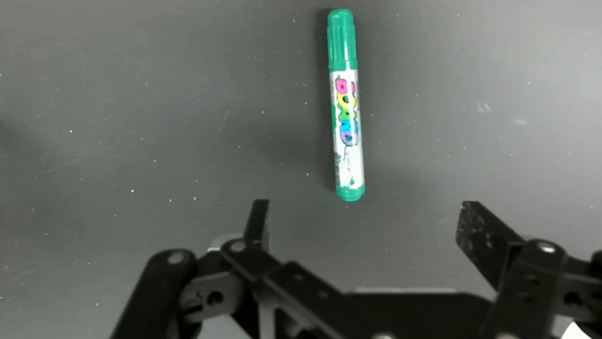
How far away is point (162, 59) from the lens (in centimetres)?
22.4

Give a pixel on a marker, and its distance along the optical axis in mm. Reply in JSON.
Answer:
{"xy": [346, 112], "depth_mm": 215}

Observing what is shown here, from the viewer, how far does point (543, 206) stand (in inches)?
10.20

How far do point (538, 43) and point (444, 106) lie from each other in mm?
66

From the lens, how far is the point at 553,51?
0.220 metres

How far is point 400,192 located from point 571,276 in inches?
5.78

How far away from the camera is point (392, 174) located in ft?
0.823

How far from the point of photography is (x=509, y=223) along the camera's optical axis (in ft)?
0.868

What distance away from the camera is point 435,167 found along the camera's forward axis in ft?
0.816

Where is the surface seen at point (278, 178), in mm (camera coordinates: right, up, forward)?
(-16, -7, 253)

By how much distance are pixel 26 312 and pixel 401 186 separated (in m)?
0.331

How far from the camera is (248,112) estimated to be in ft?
0.773

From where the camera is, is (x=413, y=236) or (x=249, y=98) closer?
(x=249, y=98)

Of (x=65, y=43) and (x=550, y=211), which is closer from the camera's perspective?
(x=65, y=43)

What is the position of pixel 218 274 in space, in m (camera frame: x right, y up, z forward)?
(-0.026, -0.034, 0.111)

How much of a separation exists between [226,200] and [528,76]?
8.71 inches

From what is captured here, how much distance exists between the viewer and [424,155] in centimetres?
24.6

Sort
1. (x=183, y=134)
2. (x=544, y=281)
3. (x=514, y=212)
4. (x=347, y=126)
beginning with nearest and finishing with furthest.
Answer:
1. (x=544, y=281)
2. (x=347, y=126)
3. (x=183, y=134)
4. (x=514, y=212)
